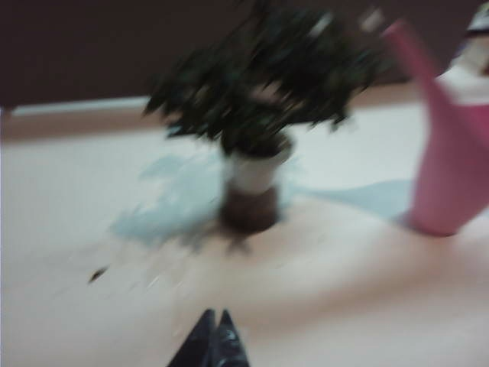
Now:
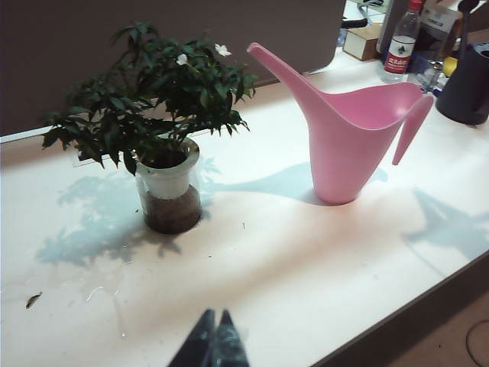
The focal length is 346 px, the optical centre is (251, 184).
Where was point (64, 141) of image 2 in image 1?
[166, 109]
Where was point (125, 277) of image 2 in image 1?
[193, 267]
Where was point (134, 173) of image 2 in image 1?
[226, 158]
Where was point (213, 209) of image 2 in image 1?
[292, 214]
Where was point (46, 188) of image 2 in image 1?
[130, 161]
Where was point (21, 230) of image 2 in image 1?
[101, 198]
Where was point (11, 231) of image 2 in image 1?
[92, 197]
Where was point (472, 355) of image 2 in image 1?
out of view
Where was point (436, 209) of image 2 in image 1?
out of view
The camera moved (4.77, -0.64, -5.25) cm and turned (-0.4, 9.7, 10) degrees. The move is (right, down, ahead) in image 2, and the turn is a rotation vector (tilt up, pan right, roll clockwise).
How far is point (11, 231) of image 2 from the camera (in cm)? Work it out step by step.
Match in image 1: (92, 197)
Lens distortion: small
With the camera's turn undone = (92, 197) rotated by (0.4, -9.7, -10) degrees = (20, 231)
Parallax in x = 20 − 11 = 9 px, too small to triangulate
Depth ≈ 58.8 cm
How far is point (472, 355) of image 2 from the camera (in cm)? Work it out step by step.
Match in image 1: out of view, so can't triangulate
Depth ≈ 104.6 cm
